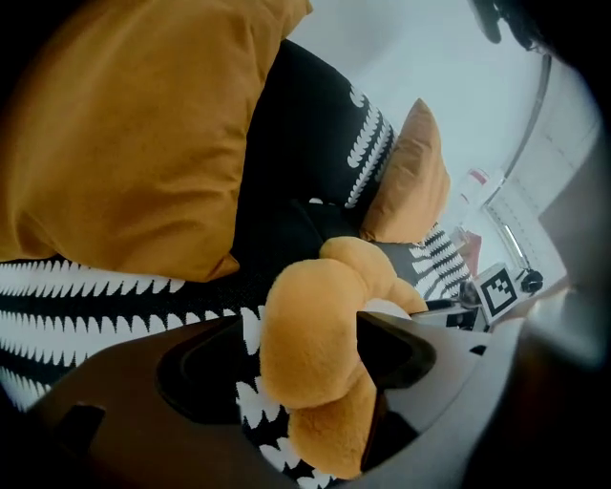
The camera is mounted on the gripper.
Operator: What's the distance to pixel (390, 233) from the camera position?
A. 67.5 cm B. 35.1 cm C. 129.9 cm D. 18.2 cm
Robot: B
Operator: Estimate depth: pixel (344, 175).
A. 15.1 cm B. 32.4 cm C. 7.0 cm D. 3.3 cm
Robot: B
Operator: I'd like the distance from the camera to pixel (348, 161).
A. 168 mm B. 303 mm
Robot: B
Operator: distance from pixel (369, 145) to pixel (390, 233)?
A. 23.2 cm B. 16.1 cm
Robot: A
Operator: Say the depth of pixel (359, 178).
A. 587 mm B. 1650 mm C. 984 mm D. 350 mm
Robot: D
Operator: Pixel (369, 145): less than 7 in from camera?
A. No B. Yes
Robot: A
